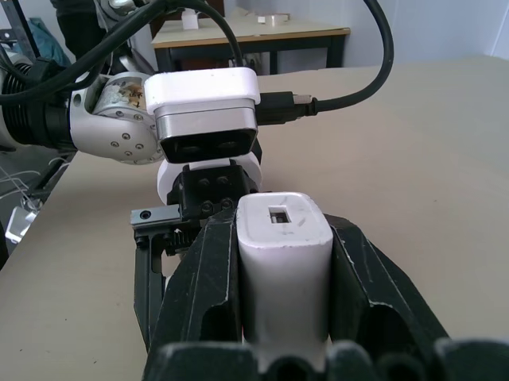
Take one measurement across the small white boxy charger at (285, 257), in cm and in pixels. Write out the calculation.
Physical span ≈ 4.1 cm
Opposite edges: (285, 192), (285, 346)
Apparent span = 346 − 192 = 154 px
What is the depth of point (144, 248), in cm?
16.2
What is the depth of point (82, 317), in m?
0.176
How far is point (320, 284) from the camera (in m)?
0.071
